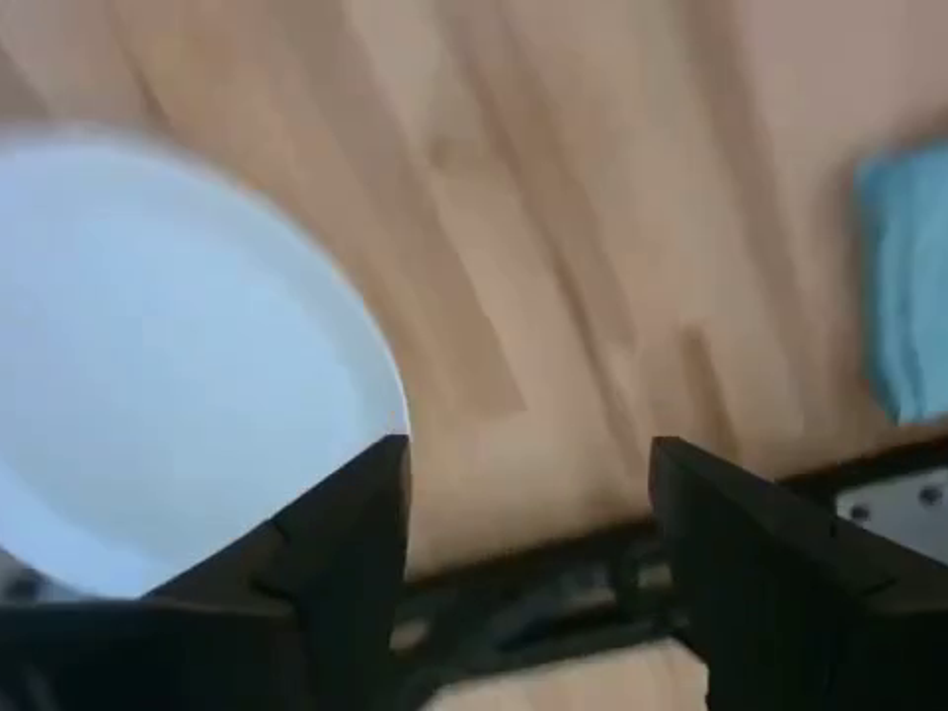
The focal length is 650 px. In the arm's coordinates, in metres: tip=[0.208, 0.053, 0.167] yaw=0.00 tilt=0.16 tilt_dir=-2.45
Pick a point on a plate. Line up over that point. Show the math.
Plate: pixel (117, 356)
Going straight down, the gripper lands at: (566, 208)
Gap right in the image ≈ -0.216 m
Gap up in the image ≈ -0.077 m
Image right, in the arm's axes = (cos(yaw), sin(yaw)) = (cos(0.00), sin(0.00)) = (1.000, 0.000)
Image up, in the arm's axes = (-sin(yaw), cos(yaw)) = (0.000, 1.000)
Move = gap right × image right + gap up × image up = -0.216 × (1.000, 0.000) + (-0.077) × (0.000, 1.000) = (-0.216, -0.077) m
Target = tip + move = (0.208, 0.053) + (-0.216, -0.077) = (-0.008, -0.024) m
Distance to move = √((-0.216)² + (-0.077)²) = 0.229 m
Lined up before the move (within 0.02 m)? 0.229 ≥ 0.02, so no
